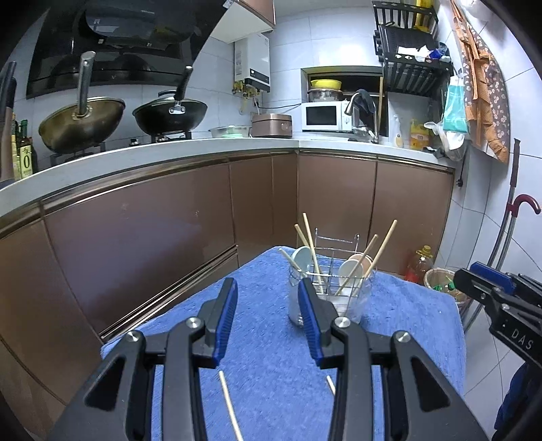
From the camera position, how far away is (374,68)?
1124mm

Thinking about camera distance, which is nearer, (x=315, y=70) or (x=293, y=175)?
(x=293, y=175)

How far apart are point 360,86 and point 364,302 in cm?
179.9

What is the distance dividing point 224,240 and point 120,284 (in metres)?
0.395

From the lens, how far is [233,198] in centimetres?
72.3

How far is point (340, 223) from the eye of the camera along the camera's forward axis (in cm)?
116.6

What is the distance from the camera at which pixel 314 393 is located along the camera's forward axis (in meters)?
0.231

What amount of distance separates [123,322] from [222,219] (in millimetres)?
449

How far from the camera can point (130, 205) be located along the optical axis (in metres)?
0.390

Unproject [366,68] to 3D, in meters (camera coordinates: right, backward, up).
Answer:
(0.790, -1.164, 1.290)

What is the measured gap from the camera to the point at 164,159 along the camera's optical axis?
1.433ft

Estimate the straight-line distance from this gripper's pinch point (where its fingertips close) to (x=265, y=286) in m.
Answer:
0.370

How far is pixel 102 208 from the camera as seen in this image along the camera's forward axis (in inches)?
12.83

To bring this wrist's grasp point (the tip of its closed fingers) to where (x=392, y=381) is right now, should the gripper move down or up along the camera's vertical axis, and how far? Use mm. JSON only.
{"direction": "down", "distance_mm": 23}

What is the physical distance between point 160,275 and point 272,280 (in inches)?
11.76

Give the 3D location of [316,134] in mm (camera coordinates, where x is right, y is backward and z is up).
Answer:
(396, -1547, 767)

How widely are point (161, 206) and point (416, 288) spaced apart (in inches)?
26.80

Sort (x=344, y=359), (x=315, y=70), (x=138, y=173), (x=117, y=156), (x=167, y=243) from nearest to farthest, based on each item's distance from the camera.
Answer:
(x=344, y=359) < (x=117, y=156) < (x=138, y=173) < (x=167, y=243) < (x=315, y=70)

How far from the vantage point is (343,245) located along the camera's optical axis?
1.203 m

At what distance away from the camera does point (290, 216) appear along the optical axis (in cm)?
120.0

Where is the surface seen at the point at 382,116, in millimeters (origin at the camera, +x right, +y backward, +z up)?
(866, -1236, 850)

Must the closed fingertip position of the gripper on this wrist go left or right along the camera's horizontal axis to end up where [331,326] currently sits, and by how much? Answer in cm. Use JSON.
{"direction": "right", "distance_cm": 2.7}

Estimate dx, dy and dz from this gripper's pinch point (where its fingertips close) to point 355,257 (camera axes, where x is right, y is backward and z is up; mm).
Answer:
(149, -202, -16)

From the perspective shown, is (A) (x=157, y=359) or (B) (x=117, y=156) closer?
(A) (x=157, y=359)

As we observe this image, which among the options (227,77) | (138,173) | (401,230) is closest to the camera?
(138,173)

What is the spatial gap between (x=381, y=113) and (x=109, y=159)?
5.378ft

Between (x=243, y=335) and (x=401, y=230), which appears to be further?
(x=401, y=230)
